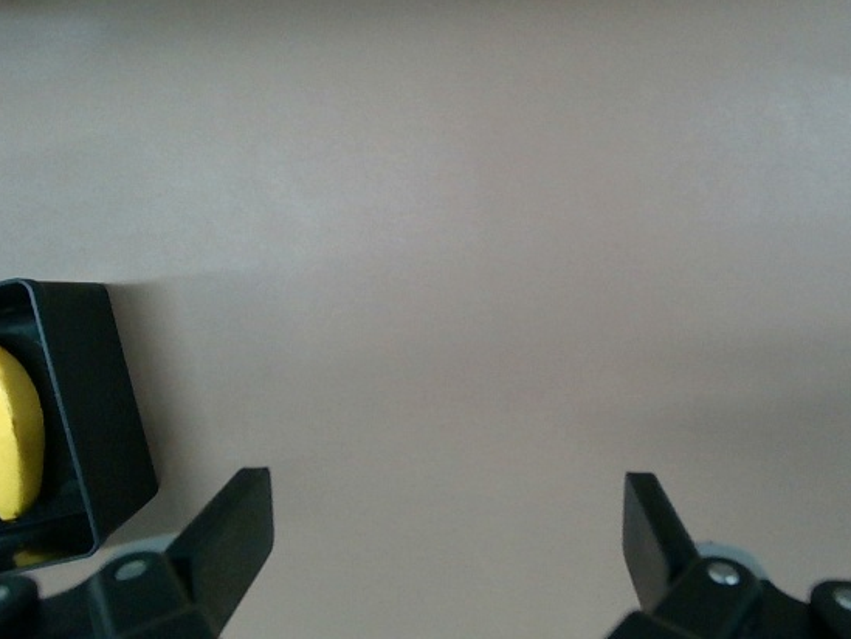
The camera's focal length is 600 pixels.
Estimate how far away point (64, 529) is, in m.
0.561
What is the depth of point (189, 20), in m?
0.588
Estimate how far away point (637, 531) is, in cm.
13.4
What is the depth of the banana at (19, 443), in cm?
55.3
